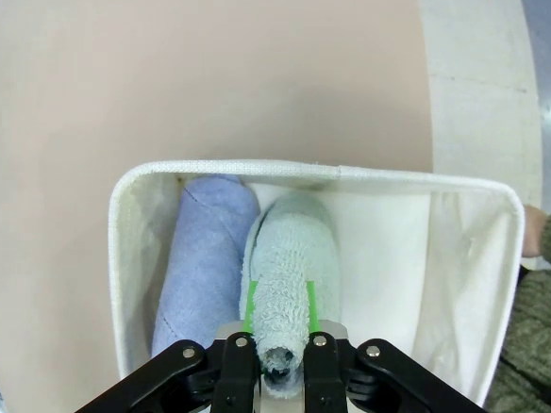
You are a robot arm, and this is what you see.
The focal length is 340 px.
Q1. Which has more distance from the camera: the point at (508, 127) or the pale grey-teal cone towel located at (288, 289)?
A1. The point at (508, 127).

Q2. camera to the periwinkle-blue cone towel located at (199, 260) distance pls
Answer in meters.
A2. 0.246 meters.

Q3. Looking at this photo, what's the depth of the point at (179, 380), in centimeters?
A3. 9.2 centimeters.

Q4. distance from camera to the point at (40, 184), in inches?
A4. 12.9 inches.

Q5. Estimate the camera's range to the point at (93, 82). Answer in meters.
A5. 0.320 meters.

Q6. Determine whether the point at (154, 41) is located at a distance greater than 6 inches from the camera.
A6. Yep.

